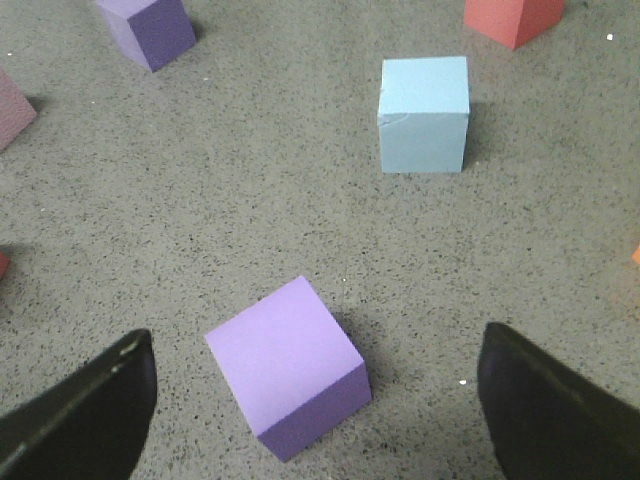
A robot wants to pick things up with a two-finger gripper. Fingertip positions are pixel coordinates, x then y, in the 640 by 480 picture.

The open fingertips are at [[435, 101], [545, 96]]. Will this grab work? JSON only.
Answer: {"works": false, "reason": "finger_hits_object"}

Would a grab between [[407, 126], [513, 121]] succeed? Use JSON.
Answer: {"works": false, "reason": "finger_hits_object"}

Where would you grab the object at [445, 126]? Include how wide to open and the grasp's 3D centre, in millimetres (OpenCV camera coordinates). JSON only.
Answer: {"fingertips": [[367, 119], [479, 116]], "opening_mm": 82, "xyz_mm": [79, -83, 371]}

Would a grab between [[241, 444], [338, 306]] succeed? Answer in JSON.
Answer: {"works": true}

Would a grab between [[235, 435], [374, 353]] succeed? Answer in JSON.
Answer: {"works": true}

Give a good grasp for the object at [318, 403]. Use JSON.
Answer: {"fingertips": [[225, 415], [355, 328]]}

